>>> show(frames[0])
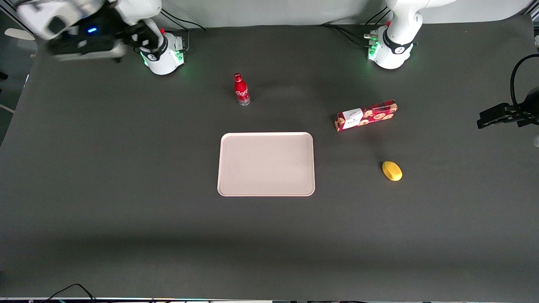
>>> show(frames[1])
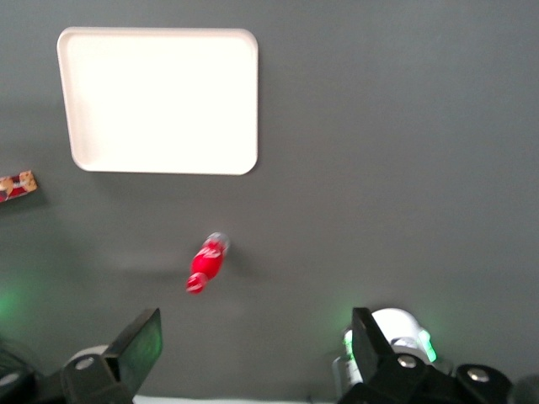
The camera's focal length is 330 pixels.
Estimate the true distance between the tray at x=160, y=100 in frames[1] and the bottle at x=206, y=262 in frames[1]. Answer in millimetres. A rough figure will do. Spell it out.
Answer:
Three hundred thirty-one millimetres.
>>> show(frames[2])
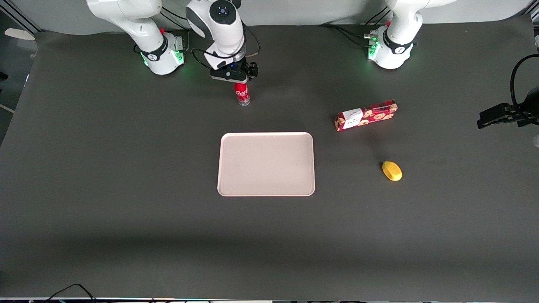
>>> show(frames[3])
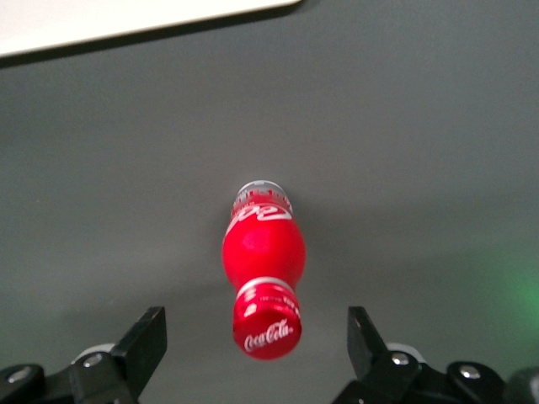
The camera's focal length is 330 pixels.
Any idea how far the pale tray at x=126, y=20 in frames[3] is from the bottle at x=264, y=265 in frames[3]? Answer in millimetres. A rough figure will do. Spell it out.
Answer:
Two hundred twenty-six millimetres.
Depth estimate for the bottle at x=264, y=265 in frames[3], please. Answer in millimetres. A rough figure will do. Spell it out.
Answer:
One hundred seventy-five millimetres.
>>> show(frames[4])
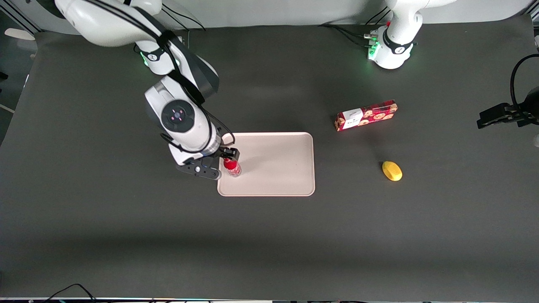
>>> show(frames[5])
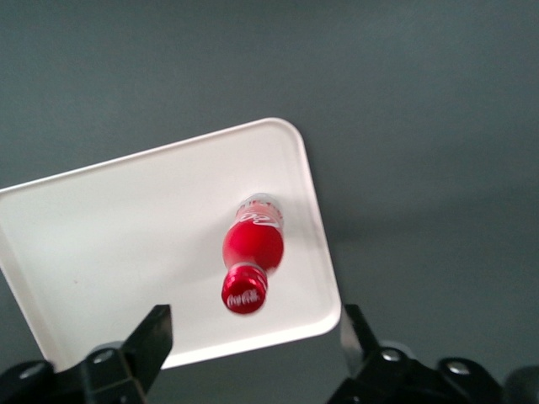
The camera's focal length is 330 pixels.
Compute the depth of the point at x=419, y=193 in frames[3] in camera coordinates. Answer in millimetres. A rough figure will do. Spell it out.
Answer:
Three hundred nineteen millimetres.
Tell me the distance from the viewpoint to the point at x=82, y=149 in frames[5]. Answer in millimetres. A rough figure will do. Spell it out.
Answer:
Three hundred thirty-two millimetres.
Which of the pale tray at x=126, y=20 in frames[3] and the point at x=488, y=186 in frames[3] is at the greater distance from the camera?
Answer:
The point at x=488, y=186 in frames[3].
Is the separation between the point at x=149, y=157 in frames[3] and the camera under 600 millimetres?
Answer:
Yes.
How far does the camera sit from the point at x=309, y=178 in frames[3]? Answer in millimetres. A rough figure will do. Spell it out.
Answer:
Three hundred six millimetres.
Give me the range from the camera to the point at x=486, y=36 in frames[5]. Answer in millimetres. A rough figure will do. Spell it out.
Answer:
Three hundred twelve millimetres.
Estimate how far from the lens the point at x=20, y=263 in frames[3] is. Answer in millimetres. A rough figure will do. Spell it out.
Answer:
Three hundred five millimetres.
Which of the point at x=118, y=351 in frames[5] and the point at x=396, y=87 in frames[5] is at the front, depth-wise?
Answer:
The point at x=118, y=351 in frames[5].
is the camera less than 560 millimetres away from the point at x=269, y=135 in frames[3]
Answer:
Yes.
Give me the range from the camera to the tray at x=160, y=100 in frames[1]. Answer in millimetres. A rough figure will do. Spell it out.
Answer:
Six hundred thirty-three millimetres.
